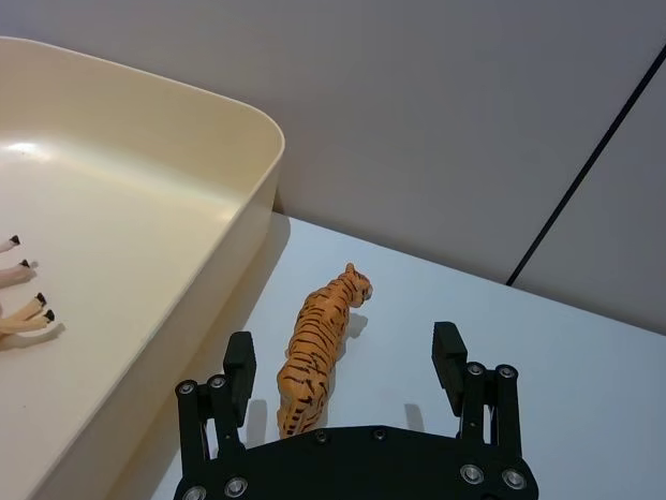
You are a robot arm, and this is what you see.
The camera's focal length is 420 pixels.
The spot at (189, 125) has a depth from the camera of 29.2 cm.
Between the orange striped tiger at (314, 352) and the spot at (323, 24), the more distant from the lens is the spot at (323, 24).
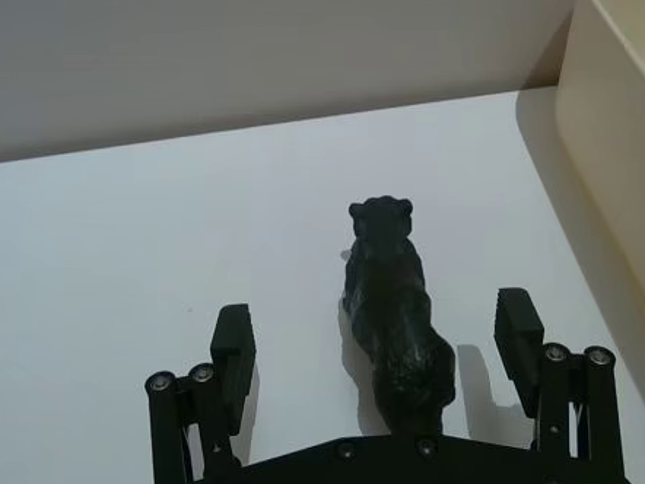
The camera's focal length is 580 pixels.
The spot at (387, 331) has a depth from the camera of 16.2 cm.
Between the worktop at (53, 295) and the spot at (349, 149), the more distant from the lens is the spot at (349, 149).
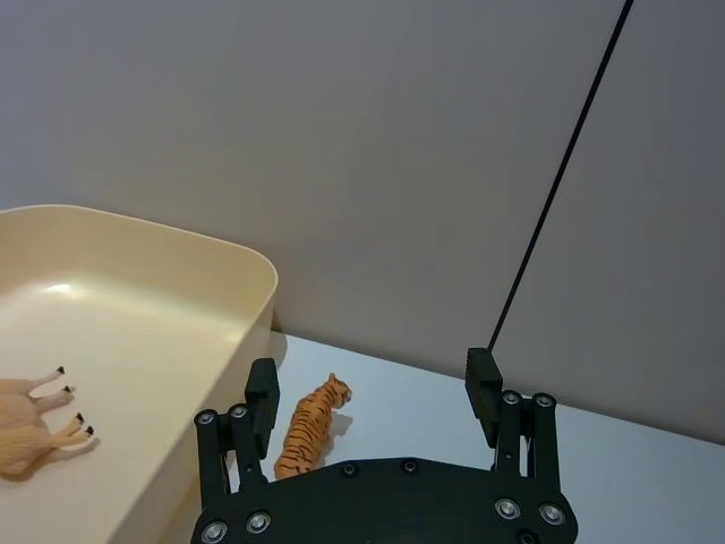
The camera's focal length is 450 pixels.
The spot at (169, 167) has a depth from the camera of 34.5 cm.
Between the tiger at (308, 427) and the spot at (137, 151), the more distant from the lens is the spot at (137, 151).
